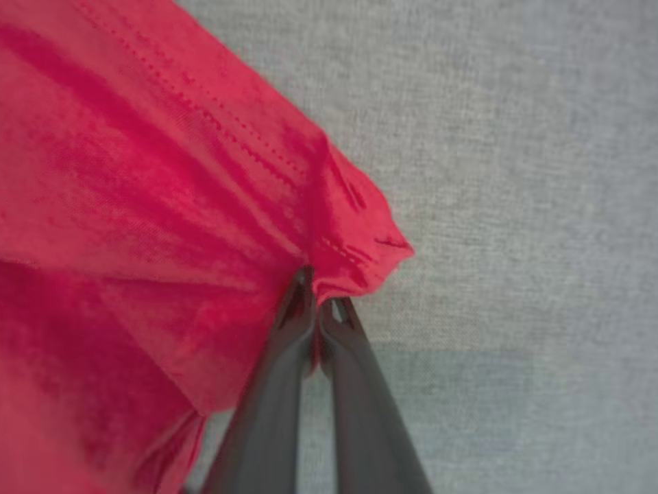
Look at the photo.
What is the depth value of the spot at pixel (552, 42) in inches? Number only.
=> 3.8
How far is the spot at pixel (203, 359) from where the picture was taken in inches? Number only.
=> 3.8
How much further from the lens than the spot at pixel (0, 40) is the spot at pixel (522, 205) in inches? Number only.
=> 1.3
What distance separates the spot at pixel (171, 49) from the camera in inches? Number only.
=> 3.2
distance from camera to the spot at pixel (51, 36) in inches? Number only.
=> 2.9
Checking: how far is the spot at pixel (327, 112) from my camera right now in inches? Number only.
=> 3.5
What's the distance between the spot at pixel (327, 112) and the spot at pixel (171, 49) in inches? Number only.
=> 1.7
